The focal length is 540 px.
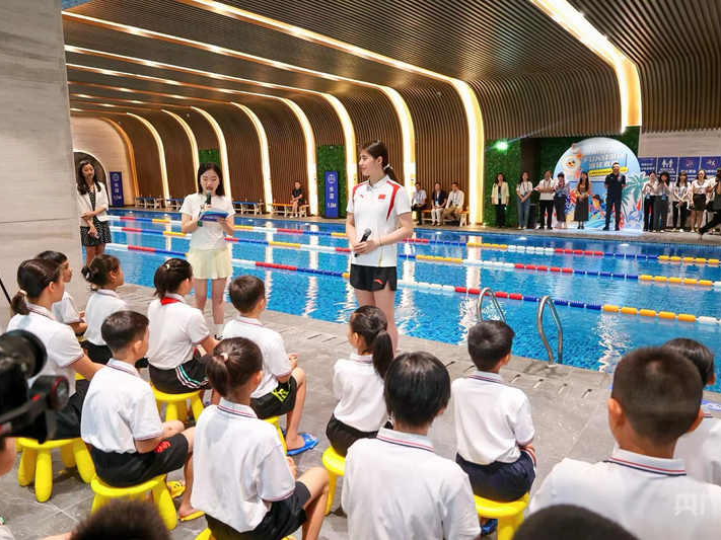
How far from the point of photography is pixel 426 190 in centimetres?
1957

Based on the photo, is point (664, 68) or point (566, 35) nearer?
point (566, 35)

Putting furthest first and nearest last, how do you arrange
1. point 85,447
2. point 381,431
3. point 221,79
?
point 221,79 > point 85,447 > point 381,431

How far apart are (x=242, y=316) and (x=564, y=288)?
7043 millimetres

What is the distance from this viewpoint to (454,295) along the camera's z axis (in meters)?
8.89

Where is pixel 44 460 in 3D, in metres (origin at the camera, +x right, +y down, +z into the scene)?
(-1.68, 1.01, 2.87)

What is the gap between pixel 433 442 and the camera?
3381 mm

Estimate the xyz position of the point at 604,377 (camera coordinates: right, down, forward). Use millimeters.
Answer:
(2049, 901, 4448)

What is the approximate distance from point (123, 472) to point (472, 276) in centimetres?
850

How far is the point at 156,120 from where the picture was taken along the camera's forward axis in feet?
91.5

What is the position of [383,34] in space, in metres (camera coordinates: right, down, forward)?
(0.46, -4.66, 10.60)

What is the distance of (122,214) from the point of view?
26.0 m

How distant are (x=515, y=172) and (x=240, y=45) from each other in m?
9.64

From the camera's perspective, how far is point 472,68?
547 inches

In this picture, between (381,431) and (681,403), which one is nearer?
(681,403)

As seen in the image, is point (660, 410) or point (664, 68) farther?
point (664, 68)

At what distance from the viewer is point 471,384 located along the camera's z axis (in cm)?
241

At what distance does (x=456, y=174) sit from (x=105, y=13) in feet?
39.4

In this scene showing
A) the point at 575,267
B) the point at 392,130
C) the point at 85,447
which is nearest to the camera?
the point at 85,447

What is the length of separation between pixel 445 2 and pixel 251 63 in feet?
22.5

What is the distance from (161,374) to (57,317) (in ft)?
4.28

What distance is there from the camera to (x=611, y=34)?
10699 millimetres

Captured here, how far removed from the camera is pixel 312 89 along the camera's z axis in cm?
1839
